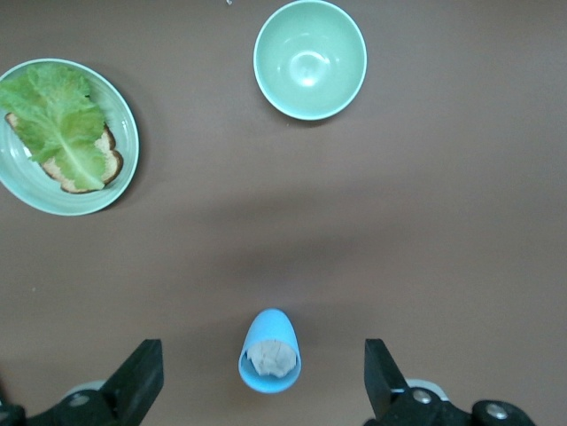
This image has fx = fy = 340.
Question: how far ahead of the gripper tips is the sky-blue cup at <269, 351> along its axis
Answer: 0.284 m.

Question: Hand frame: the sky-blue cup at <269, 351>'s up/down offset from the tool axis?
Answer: Down: 0.143 m.

